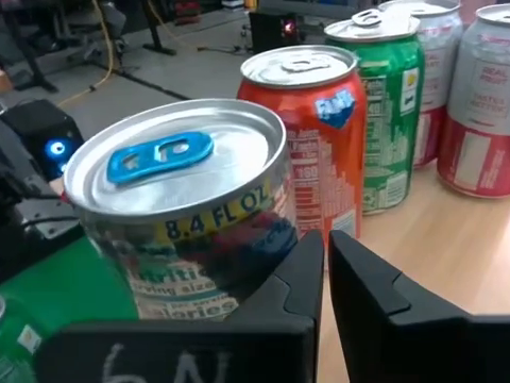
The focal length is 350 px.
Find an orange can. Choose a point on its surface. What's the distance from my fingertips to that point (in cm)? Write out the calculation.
Where the fingertips would meet: pixel (330, 247), depth ≈ 10.9 cm
Orange can: pixel (305, 139), depth ≈ 14.9 cm
Forward = object depth − fingertip depth = 14.9 − 10.9 = 4.0 cm
Right of the fingertips ≈ -0.7 cm
Down from the fingertips ≈ -4.0 cm
Total distance = √(forward² + right² + down²) = √(4.0² + (-0.7)² + (-4.0)²) = 5.7 cm
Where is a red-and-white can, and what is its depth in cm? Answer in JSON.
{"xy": [502, 101], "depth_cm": 20.6}
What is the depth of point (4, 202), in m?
0.40
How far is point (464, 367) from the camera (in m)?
0.04
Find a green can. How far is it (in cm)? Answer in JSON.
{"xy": [385, 106], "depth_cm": 19.3}
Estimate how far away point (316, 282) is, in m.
0.07
